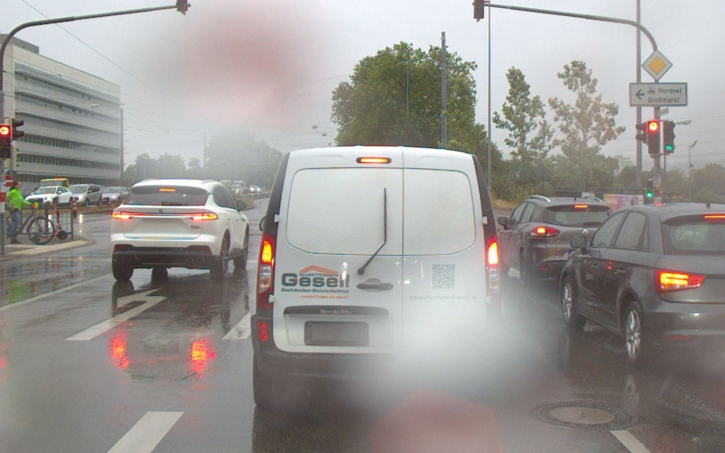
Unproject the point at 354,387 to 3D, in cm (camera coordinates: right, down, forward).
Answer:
(-5, 98, 567)

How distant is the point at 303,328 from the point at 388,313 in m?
0.56

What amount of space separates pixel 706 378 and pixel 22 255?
17249mm

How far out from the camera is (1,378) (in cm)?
2295

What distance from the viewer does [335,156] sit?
5836 mm

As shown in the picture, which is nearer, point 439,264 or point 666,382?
point 439,264

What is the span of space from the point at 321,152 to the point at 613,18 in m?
18.9

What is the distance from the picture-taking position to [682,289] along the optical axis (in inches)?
287

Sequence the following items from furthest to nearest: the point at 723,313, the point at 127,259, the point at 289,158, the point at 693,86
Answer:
the point at 693,86 > the point at 127,259 > the point at 723,313 > the point at 289,158

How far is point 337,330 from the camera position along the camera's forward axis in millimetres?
5672

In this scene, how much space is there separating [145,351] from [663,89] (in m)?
15.1

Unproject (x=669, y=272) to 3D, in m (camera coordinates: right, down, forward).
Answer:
(2.58, 0.37, 7.33)

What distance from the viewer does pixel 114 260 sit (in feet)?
47.0

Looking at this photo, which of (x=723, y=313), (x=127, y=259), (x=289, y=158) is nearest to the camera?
(x=289, y=158)

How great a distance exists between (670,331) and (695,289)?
1.30 feet

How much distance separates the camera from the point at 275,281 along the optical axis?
581 cm

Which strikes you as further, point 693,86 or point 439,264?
point 693,86

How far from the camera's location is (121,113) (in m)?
14.0

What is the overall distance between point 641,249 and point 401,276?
2785 mm

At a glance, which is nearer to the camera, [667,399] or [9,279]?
[667,399]

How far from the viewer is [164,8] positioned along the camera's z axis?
22.8m

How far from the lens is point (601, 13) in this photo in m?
22.8

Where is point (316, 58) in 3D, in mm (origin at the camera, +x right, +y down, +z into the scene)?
(-305, -1053, 5763)
